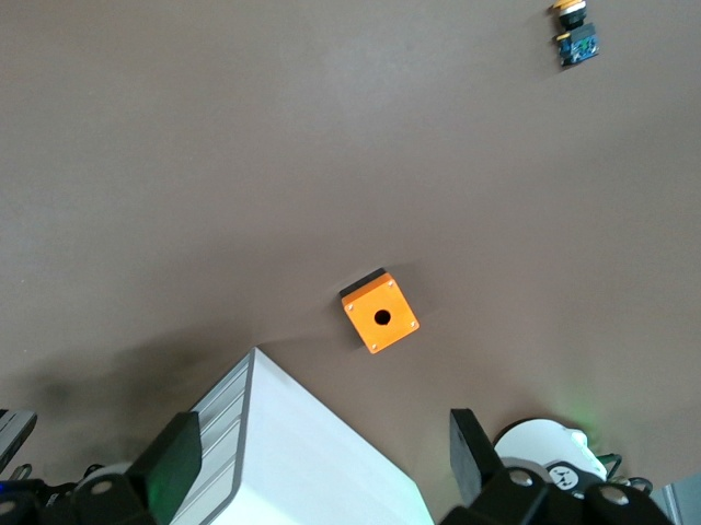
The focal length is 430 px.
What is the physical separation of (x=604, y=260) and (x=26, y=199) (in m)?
0.780

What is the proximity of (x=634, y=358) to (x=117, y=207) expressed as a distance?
31.24 inches

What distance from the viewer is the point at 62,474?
596 mm

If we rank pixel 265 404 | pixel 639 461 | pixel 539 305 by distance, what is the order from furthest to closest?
pixel 639 461 → pixel 539 305 → pixel 265 404

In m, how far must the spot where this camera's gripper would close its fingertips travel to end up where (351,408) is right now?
0.492

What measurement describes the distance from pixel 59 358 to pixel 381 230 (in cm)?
46.1

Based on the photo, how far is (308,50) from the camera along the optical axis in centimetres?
50.5

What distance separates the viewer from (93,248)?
529 mm

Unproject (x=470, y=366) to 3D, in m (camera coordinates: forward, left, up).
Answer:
(0.642, -0.178, -0.156)

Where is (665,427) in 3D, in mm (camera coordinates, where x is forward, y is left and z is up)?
(720, -536, -280)

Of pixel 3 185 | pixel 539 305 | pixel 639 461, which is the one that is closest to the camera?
pixel 3 185

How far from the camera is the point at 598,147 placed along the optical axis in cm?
58.3

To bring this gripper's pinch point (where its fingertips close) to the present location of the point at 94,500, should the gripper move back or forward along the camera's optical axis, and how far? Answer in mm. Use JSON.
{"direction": "back", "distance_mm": 65}

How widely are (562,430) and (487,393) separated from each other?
5.71 inches

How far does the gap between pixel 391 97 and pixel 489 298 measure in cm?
31.2

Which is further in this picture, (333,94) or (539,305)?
(539,305)

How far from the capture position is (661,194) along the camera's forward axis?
61.4 cm

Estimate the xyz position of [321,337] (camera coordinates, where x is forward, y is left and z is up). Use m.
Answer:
(0.597, 0.044, -0.103)

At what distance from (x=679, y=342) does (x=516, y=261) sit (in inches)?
13.02

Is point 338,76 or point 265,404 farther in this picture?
point 338,76

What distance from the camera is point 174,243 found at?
540 mm

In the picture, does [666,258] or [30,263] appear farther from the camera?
[666,258]

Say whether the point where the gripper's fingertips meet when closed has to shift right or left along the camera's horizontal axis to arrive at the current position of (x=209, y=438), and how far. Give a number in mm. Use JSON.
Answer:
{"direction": "left", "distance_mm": 145}

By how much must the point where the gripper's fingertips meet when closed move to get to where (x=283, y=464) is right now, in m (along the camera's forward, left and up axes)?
(0.234, 0.055, -0.129)

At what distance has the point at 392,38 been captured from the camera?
0.515 m

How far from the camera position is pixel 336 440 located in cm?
55.2

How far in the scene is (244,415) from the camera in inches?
16.65
